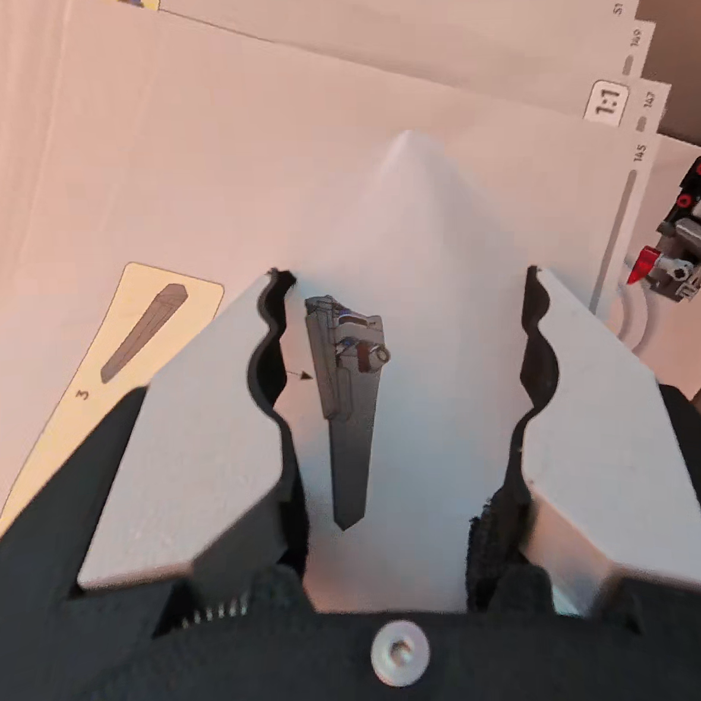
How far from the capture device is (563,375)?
88 mm

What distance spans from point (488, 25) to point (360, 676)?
163 millimetres

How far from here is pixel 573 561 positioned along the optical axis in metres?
0.064

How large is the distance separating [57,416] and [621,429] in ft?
0.537

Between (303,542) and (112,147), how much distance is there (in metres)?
0.137

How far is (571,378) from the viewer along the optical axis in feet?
0.284

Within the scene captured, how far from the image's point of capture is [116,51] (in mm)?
158

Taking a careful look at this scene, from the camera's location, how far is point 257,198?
0.154 meters

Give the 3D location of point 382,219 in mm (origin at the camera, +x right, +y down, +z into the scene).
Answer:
(11, -42, 146)

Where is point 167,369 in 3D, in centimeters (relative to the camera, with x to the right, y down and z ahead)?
(-3.4, 0.3, 9.9)

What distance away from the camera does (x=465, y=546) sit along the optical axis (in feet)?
0.469

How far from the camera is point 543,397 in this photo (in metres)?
0.093

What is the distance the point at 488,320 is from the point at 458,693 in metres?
0.110

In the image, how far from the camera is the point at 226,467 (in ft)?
0.256

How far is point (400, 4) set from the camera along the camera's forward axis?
138 millimetres

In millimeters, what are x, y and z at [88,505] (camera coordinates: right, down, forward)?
(-36, 21, 75)
